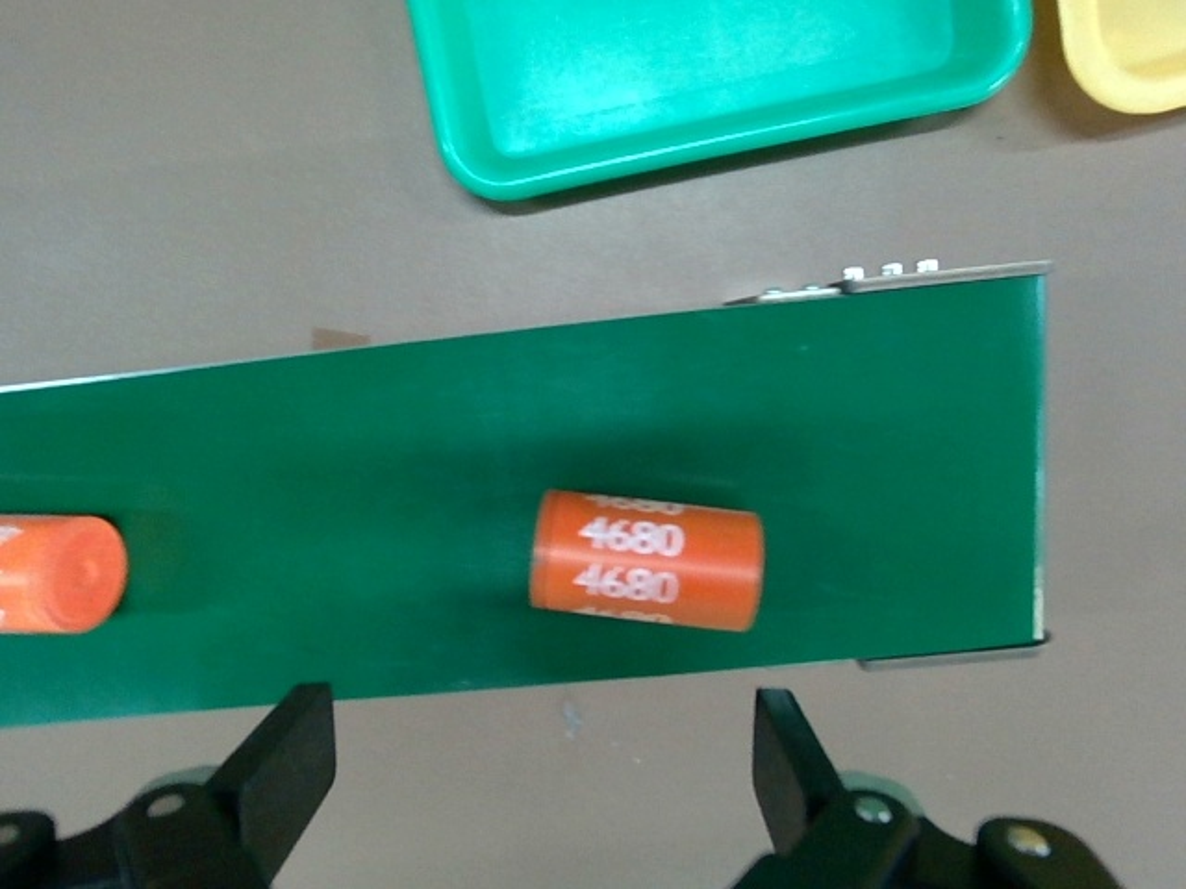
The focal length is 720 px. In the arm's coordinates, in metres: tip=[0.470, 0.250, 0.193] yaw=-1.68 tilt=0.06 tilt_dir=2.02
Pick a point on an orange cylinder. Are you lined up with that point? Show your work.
Orange cylinder: pixel (649, 562)
Where the gripper would land: (576, 583)
Offset right in the image ≈ 0.025 m
Offset up in the image ≈ 0.008 m
Image right, in the arm's axes = (cos(yaw), sin(yaw)) = (cos(-1.68), sin(-1.68)) = (-0.109, -0.994)
Image up, in the arm's axes = (-sin(yaw), cos(yaw)) = (0.994, -0.109)
Move = offset right * image right + offset up * image up = 0.025 * (-0.109, -0.994) + 0.008 * (0.994, -0.109) = (0.005, -0.026) m
Goal = tip + move = (0.470, 0.250) + (0.005, -0.026) = (0.475, 0.224) m
Length of the move = sqrt(0.005^2 + (-0.026)^2) = 0.026 m
Lined up (within 0.02 m)? 0.026 >= 0.02, so no
